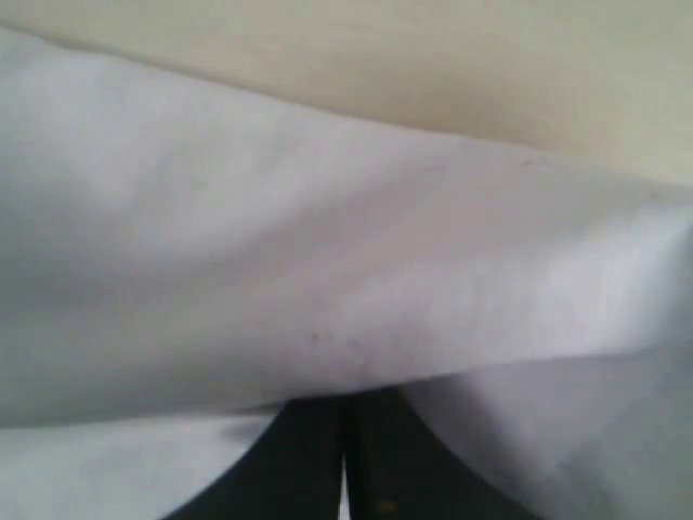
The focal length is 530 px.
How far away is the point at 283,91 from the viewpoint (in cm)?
10.3

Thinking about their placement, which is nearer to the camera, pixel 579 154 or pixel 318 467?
pixel 318 467

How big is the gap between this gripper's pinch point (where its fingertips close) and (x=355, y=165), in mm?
49

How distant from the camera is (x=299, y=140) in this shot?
106 millimetres

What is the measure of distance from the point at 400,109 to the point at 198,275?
0.051 metres

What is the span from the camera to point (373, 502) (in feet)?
0.210

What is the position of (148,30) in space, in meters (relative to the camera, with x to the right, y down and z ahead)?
(-0.036, -0.039, 0.100)

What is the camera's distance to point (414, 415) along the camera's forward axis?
0.088 metres

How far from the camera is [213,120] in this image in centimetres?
10.5

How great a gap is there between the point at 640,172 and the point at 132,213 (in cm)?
10.0

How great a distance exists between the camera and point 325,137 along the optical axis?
0.106 m

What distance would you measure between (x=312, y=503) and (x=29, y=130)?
0.086 m

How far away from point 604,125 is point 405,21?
43mm

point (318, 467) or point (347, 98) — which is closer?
point (318, 467)

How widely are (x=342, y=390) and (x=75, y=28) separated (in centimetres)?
8.3

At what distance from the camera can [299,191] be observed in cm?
10.8

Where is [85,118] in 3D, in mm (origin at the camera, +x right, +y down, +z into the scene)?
(-50, -23, 104)

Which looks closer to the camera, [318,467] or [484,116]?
[318,467]

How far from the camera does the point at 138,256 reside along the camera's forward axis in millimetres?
106

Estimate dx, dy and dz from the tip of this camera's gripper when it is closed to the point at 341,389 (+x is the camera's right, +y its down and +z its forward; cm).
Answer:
(0.0, -0.5, -2.4)

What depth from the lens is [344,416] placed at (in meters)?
0.092

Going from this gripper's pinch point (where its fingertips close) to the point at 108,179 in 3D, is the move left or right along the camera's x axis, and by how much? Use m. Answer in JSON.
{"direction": "left", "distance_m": 0.046}

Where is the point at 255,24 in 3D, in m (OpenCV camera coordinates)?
(-0.017, -0.040, 0.099)
